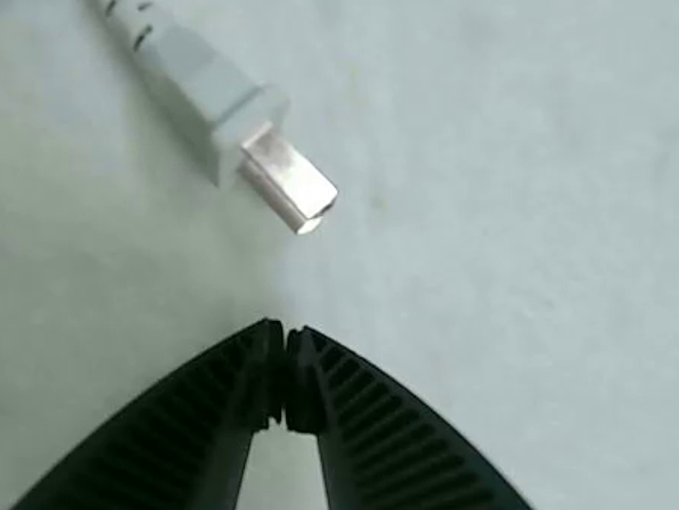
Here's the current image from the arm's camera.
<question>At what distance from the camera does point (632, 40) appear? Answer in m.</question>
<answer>about 0.122 meters</answer>
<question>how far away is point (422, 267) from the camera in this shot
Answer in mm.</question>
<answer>about 126 millimeters</answer>
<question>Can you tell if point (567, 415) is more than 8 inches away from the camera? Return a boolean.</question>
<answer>false</answer>
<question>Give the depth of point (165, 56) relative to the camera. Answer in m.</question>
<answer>about 0.101 meters</answer>
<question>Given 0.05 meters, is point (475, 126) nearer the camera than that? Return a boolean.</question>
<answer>false</answer>
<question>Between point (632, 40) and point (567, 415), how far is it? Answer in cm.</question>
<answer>about 7.1 centimeters</answer>
